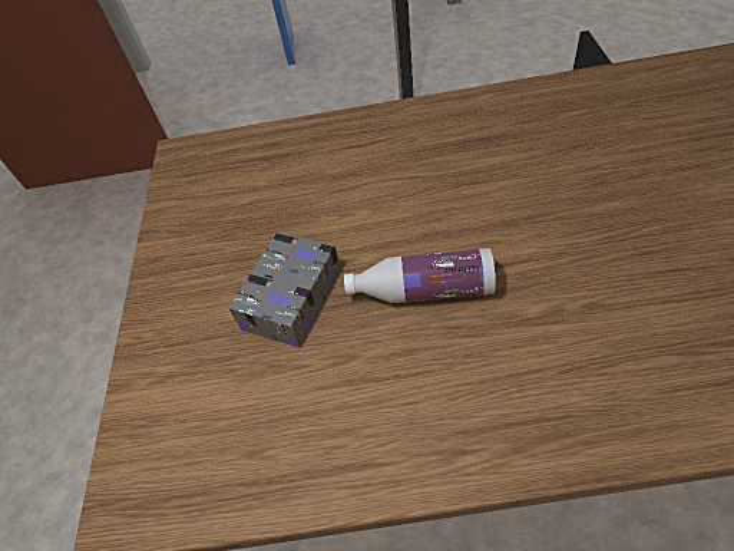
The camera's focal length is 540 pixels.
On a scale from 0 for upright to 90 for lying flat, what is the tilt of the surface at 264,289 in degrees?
90
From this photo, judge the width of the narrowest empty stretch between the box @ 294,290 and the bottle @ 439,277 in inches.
1.0
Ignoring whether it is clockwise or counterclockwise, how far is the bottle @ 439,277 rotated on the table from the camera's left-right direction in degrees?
1
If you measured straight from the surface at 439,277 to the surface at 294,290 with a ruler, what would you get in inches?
7.8
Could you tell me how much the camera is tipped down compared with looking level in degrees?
52
